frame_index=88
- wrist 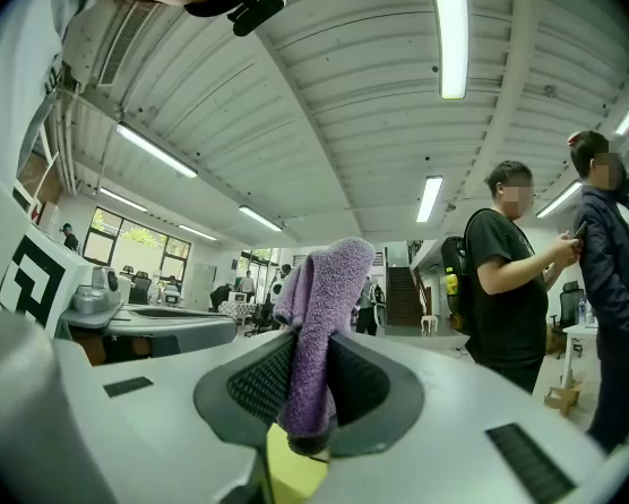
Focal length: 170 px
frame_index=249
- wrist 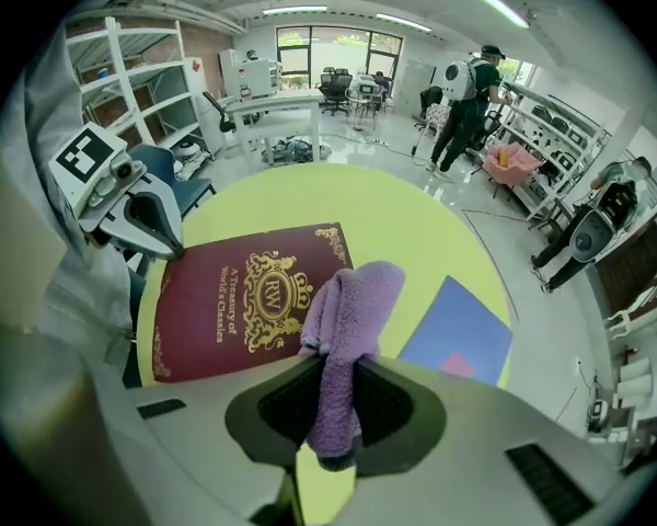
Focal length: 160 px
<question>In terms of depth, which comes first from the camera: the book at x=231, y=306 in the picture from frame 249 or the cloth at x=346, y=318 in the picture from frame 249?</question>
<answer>the cloth</answer>
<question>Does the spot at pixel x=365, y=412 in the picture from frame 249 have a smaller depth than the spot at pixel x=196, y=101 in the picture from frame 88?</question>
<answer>yes</answer>
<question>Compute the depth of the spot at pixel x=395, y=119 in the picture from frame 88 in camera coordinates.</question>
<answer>1.68 m</answer>
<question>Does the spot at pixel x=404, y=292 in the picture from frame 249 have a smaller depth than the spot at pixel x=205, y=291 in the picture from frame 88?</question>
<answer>yes</answer>
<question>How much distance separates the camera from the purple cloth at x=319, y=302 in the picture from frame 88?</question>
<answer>0.10 m</answer>
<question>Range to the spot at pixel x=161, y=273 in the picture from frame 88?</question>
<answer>4.23 m</answer>
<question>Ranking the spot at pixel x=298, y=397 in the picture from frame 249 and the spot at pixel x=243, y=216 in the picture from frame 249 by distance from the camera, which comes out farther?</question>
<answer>the spot at pixel x=243, y=216 in the picture from frame 249</answer>
